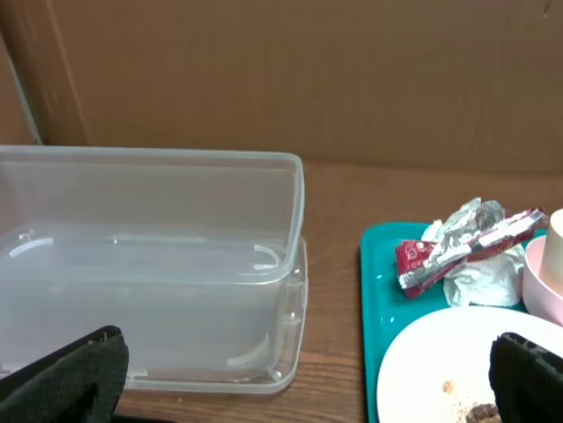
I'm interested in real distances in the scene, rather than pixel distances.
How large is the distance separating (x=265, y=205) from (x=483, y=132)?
1.222 feet

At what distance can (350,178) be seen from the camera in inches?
22.18

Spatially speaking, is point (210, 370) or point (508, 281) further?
point (508, 281)

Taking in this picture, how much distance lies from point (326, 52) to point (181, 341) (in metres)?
0.433

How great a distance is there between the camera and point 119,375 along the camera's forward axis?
95 millimetres

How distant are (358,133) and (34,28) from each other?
19.99 inches

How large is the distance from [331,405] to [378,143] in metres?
0.427

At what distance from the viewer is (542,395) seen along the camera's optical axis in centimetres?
7.1

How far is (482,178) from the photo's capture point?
21.93 inches

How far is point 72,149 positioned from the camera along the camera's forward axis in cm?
38.8

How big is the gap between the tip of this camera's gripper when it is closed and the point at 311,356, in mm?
213

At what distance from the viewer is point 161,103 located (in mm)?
618

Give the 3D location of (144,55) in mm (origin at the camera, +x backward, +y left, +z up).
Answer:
(-582, 202, 231)

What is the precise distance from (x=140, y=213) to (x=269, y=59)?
28.8 cm

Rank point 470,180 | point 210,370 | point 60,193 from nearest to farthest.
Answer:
point 210,370
point 60,193
point 470,180

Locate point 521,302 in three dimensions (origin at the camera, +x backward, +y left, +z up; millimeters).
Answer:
(-315, -210, -80)

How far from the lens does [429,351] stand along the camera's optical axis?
0.273 m

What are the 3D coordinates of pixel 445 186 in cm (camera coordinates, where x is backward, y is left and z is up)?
(-53.6, -23.8, 3.7)

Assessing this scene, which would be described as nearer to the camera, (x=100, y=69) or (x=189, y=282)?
(x=189, y=282)

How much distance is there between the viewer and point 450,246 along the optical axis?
315mm

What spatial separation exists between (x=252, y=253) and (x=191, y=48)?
0.338 meters

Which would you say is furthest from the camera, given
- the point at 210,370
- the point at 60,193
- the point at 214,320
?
the point at 60,193

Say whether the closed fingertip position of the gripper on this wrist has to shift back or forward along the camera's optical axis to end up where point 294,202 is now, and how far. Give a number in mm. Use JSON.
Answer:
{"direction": "forward", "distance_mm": 194}

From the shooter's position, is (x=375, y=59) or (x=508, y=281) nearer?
(x=508, y=281)

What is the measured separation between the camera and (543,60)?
0.489 metres

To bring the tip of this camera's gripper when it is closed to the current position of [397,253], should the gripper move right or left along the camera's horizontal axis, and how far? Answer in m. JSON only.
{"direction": "right", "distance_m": 0.098}

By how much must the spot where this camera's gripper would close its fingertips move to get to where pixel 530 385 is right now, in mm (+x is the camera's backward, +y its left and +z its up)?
(20, -45, -3)
